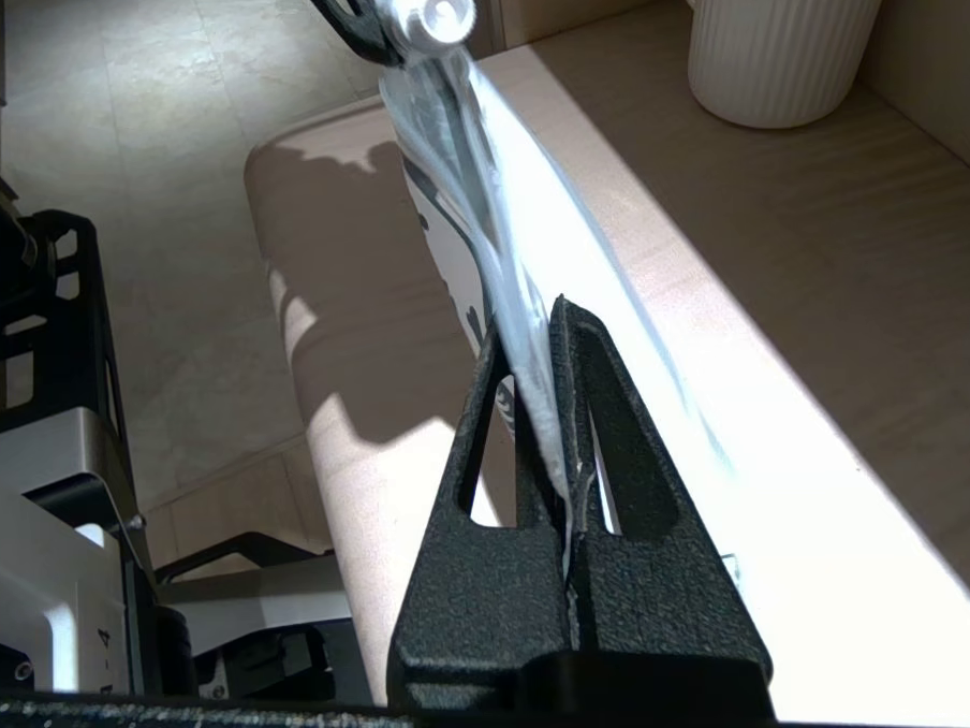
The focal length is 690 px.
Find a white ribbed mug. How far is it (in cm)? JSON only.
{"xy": [784, 6], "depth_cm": 32.7}
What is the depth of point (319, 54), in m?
2.000
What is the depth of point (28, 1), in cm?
259.7
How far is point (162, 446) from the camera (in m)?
1.268
